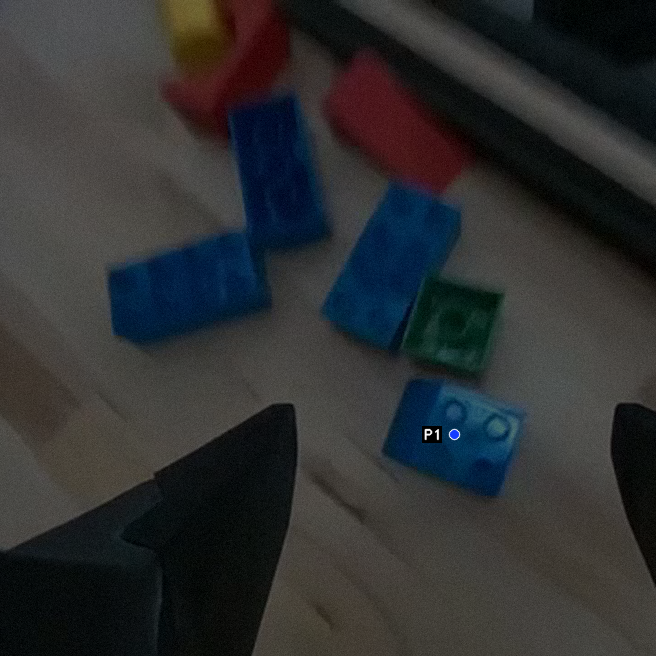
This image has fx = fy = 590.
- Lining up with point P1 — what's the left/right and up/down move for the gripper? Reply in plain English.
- Pointing the fingers straight at point P1 calls for a shift of 1.0 cm right and 5.2 cm down.
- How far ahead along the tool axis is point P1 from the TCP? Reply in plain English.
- Moving straight along its axis, the tool tip reaches the level of point P1 after 8.7 cm.
